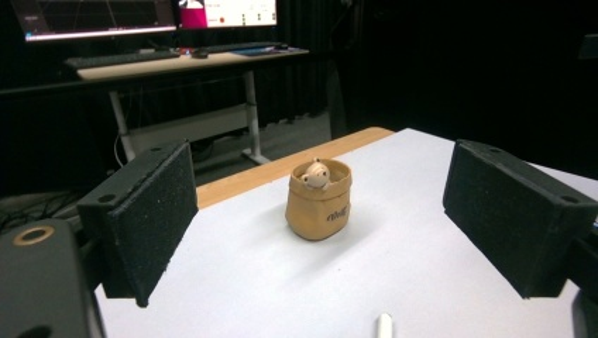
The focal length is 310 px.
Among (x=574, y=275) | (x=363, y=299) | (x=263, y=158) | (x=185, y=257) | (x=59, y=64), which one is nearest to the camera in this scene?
(x=574, y=275)

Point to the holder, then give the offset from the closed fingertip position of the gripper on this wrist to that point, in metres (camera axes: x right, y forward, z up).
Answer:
(320, 202), offset (0.016, 0.247, -0.037)

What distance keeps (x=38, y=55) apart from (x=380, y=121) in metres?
1.613

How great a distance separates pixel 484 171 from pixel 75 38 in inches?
63.31

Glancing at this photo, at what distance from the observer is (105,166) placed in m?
1.673

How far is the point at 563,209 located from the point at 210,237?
0.381 metres

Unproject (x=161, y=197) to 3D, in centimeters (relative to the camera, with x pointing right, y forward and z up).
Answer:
(-3.6, 8.0, -0.8)

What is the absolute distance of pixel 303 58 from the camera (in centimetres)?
138.8

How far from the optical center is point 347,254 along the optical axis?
363mm

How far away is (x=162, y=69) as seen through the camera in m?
1.181

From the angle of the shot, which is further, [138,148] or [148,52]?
[138,148]

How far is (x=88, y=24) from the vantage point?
1.261 meters

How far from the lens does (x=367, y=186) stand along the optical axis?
50.0 cm

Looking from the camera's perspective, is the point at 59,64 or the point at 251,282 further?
the point at 59,64

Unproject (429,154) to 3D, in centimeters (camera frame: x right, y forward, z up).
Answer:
(25.8, 60.5, 3.0)

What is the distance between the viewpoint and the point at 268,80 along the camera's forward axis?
2.437 meters

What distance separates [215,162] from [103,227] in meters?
2.045

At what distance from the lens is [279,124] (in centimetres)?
265.8
